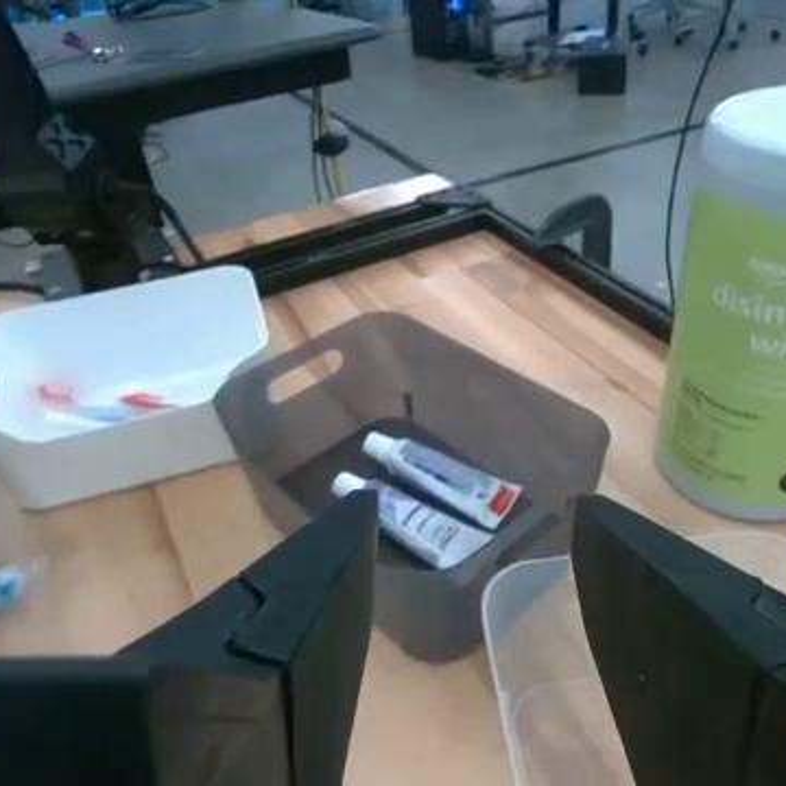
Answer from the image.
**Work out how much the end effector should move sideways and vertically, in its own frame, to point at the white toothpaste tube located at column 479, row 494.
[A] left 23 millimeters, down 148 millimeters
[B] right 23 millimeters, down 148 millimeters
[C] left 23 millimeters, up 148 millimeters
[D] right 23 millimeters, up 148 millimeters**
B

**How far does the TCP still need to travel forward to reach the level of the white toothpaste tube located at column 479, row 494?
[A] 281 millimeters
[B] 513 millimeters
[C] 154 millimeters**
A

